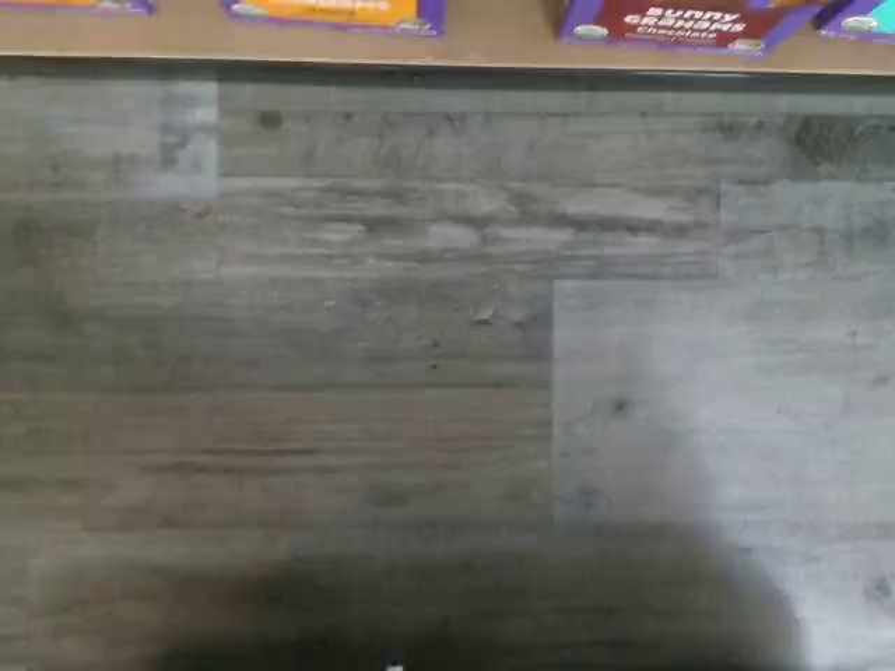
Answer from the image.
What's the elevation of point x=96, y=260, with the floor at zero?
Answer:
Its height is 0.0 cm.
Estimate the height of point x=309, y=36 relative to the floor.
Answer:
It's 7.1 cm up.
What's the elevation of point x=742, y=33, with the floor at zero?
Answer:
It's 11.8 cm up.
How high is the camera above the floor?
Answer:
It's 63.2 cm up.
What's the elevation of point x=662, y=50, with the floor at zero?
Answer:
Its height is 7.5 cm.
